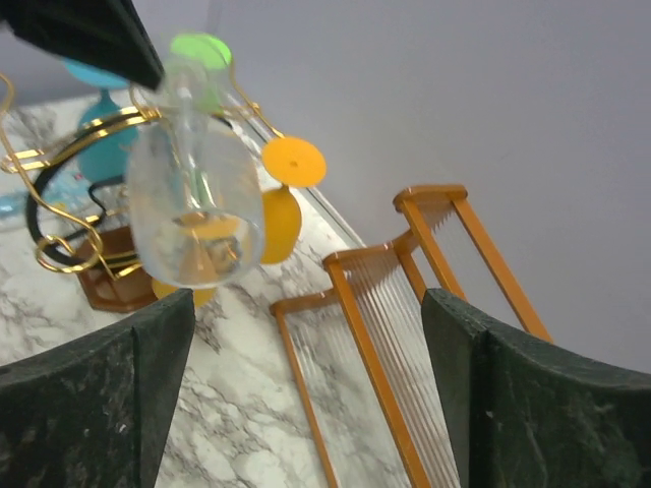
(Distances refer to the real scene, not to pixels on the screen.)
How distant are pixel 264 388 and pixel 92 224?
319 mm

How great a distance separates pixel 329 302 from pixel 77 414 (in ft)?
1.998

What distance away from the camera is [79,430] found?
0.078 meters

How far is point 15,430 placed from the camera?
0.061 meters

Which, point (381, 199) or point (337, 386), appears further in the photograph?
point (381, 199)

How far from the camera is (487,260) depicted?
1.522ft

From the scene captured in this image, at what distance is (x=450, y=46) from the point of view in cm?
54.8

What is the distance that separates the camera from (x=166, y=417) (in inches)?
4.73

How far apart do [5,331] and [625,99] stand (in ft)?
2.591

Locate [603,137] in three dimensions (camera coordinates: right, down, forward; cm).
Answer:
(32.8, -12.9, 47.1)

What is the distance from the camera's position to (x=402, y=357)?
69.2 cm

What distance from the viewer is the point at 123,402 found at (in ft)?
0.309

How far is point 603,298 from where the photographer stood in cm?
54.4

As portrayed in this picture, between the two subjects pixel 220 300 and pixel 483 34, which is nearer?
pixel 483 34

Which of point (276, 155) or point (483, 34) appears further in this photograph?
point (483, 34)

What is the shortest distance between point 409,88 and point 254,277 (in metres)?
0.389

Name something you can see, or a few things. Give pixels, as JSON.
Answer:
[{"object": "bowl", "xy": [193, 208]}]

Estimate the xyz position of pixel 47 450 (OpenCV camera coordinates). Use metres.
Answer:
(-0.049, 0.036, 0.069)
